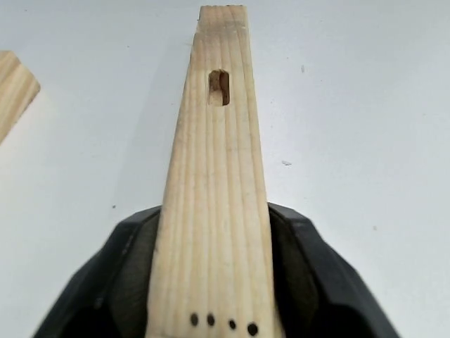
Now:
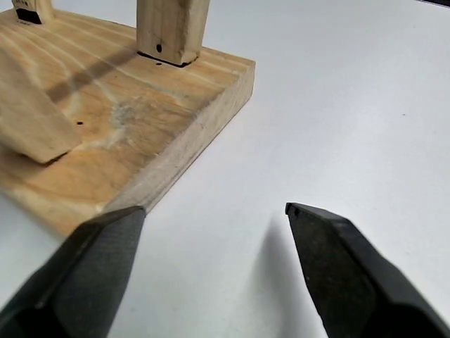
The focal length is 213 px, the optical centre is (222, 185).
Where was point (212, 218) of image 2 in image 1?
out of view
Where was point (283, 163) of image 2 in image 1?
out of view
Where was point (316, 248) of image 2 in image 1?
on the gripper
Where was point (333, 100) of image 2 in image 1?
[55, 184]
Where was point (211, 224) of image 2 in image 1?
out of view
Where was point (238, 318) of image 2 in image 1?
out of view
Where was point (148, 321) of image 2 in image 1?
out of view
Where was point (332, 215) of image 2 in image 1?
on the gripper
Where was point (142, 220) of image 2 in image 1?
out of view
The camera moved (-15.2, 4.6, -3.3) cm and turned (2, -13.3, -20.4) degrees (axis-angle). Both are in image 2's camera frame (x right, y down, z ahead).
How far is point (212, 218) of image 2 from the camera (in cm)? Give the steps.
Match in image 1: out of view, so can't triangulate
Depth by eye ≈ 11.8 cm
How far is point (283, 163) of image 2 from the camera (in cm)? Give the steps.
Match in image 1: out of view, so can't triangulate
Depth by eye ≈ 14.0 cm
